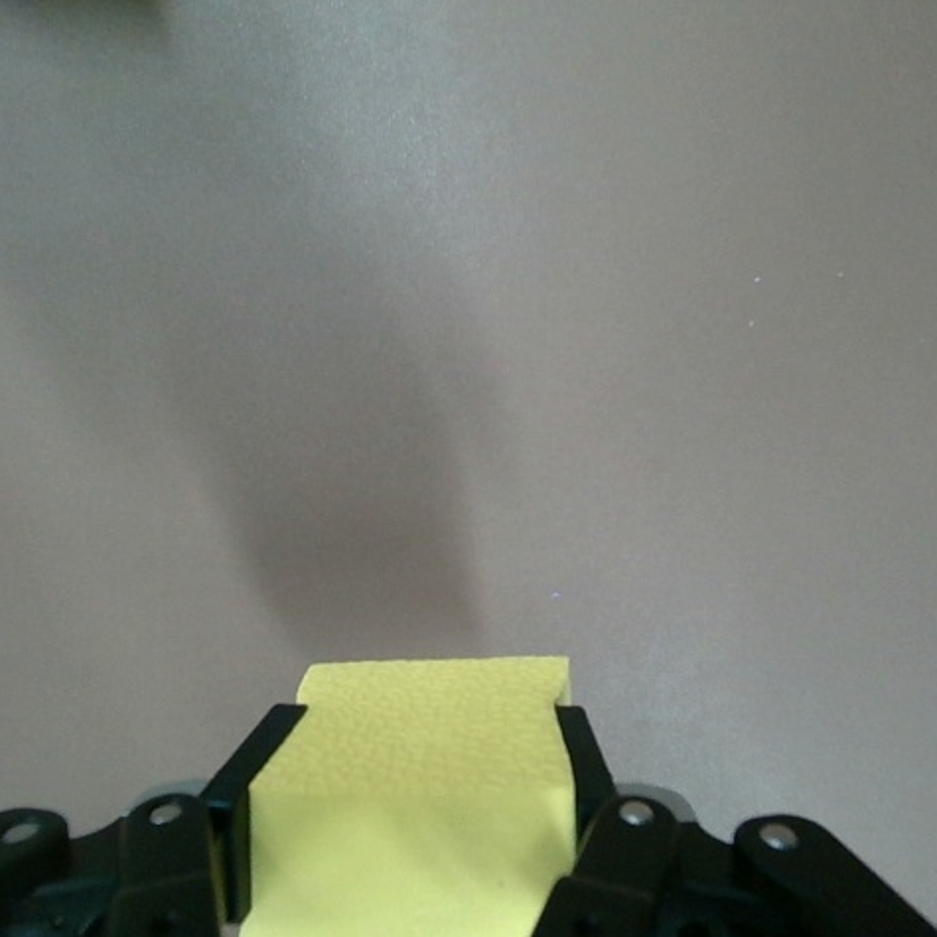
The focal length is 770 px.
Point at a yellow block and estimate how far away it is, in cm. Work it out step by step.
Location: (417, 823)
Edges: (251, 801), (573, 801)
Size in the image = 573 - 251 = 322 px
Actual size ≈ 5.5 cm
Distance = focal length × actual size / size in the image = 770 × 5.5 / 322 = 13.2 cm
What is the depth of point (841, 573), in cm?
26.8
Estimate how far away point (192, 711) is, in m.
0.270
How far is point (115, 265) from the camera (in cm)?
25.8
